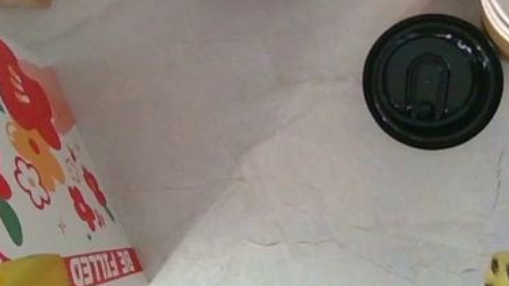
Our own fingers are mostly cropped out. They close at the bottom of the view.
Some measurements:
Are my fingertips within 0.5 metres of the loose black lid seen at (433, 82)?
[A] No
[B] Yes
B
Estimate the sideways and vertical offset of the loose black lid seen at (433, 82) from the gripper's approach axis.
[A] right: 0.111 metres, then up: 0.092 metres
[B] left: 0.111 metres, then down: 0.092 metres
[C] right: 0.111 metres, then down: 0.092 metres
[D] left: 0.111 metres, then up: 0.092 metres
C
